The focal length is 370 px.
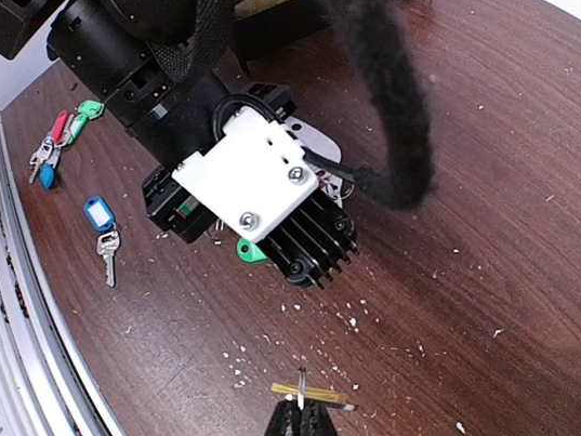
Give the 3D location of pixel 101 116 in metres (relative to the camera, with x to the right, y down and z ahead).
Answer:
(-0.232, -0.124, 0.398)

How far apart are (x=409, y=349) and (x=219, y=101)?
0.627 feet

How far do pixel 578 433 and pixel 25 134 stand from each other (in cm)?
68.9

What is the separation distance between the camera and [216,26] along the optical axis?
0.117 metres

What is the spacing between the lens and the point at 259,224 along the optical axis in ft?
0.443

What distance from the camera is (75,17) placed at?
0.120 meters

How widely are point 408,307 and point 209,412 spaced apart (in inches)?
6.13

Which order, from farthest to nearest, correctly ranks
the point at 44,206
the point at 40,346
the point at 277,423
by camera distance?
the point at 44,206, the point at 40,346, the point at 277,423

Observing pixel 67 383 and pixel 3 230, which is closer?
pixel 67 383

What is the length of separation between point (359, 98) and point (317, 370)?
9.50 inches

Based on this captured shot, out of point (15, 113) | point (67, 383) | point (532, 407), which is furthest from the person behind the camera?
point (15, 113)

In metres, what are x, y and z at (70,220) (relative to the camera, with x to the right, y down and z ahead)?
(-0.224, 0.002, 0.329)

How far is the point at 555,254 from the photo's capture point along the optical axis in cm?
23.0

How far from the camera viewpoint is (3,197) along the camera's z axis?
37.4 cm

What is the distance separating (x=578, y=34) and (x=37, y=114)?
0.766 metres

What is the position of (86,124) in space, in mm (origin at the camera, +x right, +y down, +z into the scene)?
(-253, -115, 396)

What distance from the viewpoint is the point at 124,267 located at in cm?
29.2

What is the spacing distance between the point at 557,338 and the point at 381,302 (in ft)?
0.445

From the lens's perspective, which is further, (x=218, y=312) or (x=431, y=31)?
(x=431, y=31)

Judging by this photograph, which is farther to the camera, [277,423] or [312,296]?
[312,296]

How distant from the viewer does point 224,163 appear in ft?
0.518

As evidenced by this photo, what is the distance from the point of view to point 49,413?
238 millimetres

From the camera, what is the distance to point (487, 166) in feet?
0.902
